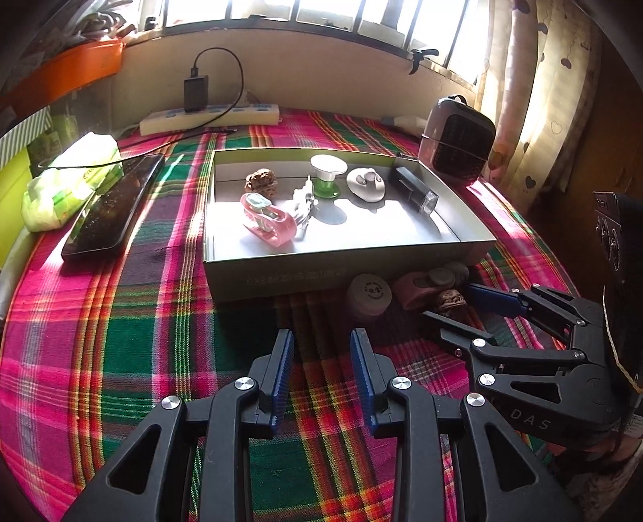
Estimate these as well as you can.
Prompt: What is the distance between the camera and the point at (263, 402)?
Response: About 7.2 cm.

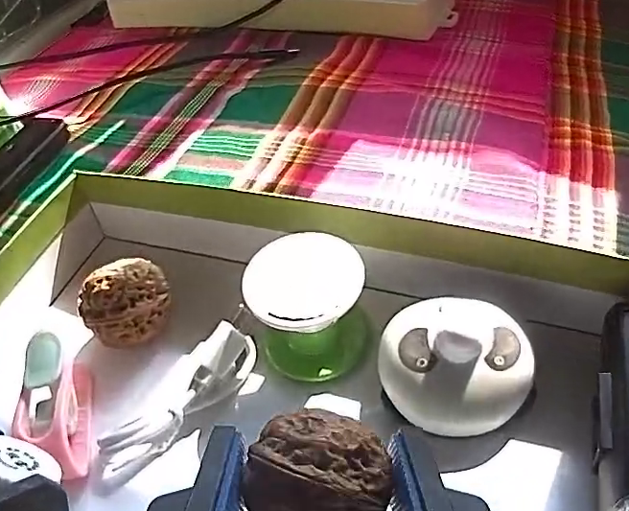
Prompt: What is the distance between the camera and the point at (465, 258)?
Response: About 17.2 cm.

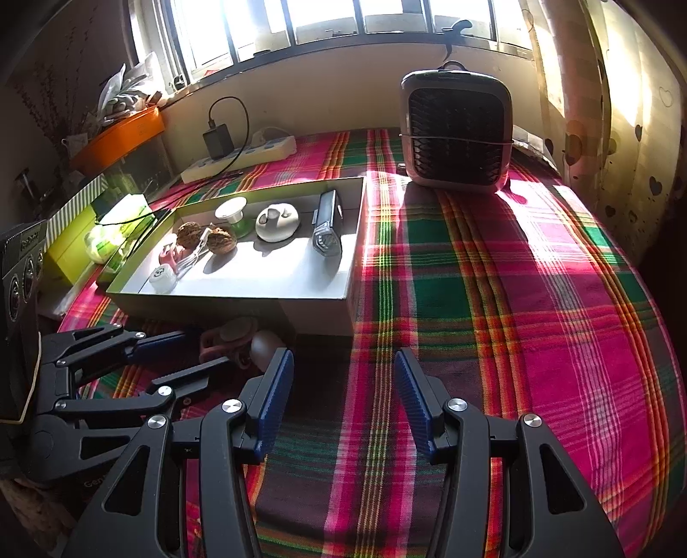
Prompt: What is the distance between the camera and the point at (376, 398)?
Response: About 13.2 cm.

